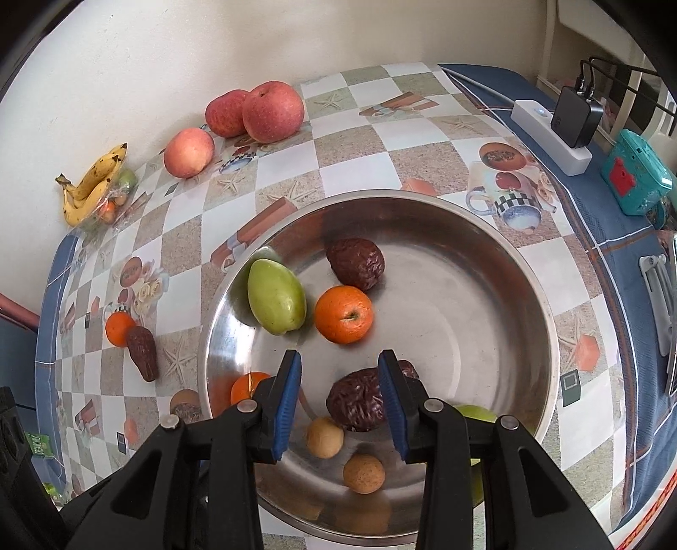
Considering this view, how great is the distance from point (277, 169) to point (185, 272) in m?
0.138

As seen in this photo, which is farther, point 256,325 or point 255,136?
point 255,136

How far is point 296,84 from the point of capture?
0.315 meters

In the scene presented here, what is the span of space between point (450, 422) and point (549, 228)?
200 mm

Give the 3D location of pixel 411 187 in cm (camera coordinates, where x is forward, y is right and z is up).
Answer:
(19.9, 6.2, 8.7)

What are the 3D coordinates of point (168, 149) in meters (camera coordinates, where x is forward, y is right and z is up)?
(0.245, -0.217, 0.182)

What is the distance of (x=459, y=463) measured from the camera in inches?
2.04

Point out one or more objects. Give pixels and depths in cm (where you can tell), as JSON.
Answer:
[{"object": "low orange", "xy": [246, 387], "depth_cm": 14.4}, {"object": "dark fruit", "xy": [358, 402], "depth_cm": 12.9}, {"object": "green fruit", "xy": [476, 413]}]

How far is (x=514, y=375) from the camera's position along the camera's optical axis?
0.432ft

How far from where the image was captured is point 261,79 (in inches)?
11.95

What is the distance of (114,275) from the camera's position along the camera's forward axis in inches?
10.30

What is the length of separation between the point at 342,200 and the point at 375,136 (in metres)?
0.110

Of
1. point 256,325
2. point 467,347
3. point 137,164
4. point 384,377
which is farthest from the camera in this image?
point 137,164

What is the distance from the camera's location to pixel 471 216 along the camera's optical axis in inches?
5.94

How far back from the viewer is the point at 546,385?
0.349 ft

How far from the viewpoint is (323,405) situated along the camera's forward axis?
0.529ft

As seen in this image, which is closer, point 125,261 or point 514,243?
point 514,243

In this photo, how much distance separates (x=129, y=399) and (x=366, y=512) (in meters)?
0.253
